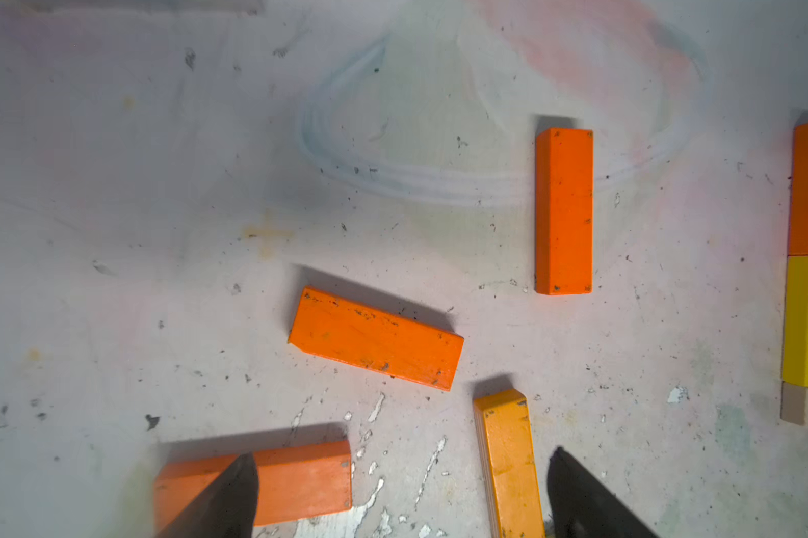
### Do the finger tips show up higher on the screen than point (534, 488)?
Yes.

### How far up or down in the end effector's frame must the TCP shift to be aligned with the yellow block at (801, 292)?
Shift 1.6 inches down.

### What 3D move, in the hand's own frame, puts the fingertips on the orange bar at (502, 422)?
You'd move 2.2 inches to the right, 3.0 inches down and 2.9 inches forward.

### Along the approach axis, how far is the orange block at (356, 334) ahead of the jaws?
About 3.0 inches.

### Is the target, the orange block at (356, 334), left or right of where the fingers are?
For the orange block at (356, 334), it's left.

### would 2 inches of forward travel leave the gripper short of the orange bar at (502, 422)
yes

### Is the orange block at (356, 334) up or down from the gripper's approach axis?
The gripper should go down.

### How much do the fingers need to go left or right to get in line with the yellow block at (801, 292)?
Best guess: 11.3 inches to the right.

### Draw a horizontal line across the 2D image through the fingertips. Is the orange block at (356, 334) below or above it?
The orange block at (356, 334) appears above the fingertips in the 2D image.

